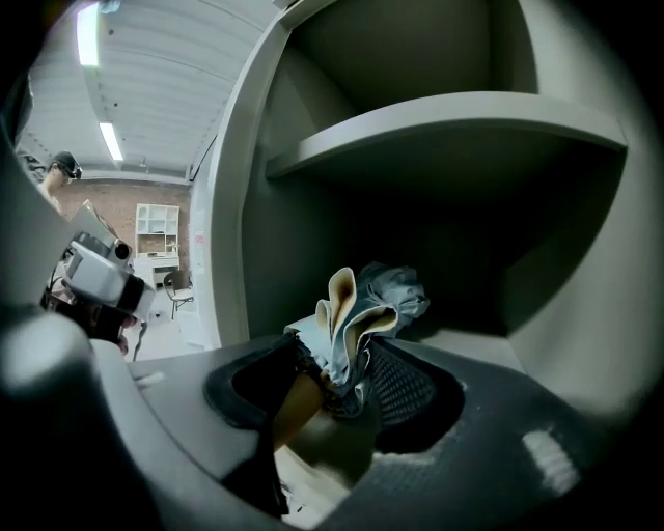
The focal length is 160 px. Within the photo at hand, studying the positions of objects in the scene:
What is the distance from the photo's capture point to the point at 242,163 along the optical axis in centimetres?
10.0

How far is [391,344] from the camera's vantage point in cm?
7.8

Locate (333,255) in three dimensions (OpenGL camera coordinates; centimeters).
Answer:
(0.2, 0.7, -25.1)

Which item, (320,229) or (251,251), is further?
(320,229)

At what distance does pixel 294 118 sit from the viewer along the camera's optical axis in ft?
0.520

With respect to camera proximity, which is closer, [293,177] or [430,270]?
[293,177]

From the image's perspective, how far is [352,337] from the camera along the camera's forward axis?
9.1 centimetres

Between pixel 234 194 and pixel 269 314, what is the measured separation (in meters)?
0.131

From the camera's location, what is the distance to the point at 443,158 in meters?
0.094

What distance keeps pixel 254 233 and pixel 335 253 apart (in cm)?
13.8

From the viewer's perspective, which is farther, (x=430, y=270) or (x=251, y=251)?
(x=430, y=270)

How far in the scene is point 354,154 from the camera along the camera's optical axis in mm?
106

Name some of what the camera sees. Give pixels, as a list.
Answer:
- shelf [446, 119]
- umbrella [362, 304]

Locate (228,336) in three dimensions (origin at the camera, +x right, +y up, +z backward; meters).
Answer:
(-0.084, -0.062, -0.106)

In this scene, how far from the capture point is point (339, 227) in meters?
0.257

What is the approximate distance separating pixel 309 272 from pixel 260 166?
0.143 metres

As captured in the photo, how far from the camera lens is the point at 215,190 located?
91mm

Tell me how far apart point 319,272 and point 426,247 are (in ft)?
0.931
